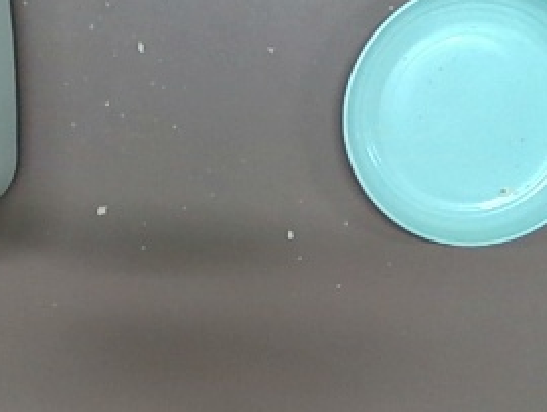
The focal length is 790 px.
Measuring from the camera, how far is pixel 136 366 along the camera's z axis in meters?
0.653

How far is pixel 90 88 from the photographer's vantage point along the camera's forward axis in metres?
0.603

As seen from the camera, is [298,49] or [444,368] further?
[444,368]

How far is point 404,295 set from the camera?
0.647 m

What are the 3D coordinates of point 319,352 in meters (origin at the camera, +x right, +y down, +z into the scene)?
(0.036, 0.120, 0.655)

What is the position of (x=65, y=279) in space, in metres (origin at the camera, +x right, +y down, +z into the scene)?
(-0.171, 0.060, 0.635)

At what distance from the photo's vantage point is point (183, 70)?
0.604 m

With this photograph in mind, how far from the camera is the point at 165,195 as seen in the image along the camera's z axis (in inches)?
24.54

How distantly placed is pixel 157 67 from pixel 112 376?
0.851ft

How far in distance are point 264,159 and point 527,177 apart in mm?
204

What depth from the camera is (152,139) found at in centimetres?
61.4

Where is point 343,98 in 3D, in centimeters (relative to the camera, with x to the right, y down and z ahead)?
(5.3, -8.3, 61.3)

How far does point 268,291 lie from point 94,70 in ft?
0.737

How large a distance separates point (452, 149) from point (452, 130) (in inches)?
0.56

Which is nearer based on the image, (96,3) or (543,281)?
(96,3)

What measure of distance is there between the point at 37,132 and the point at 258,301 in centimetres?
22.3

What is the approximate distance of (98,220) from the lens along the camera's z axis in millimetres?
625

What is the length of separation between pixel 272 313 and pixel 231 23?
0.234m

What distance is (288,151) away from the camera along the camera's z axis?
2.033 ft

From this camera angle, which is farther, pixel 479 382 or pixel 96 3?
pixel 479 382

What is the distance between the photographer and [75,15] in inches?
23.28
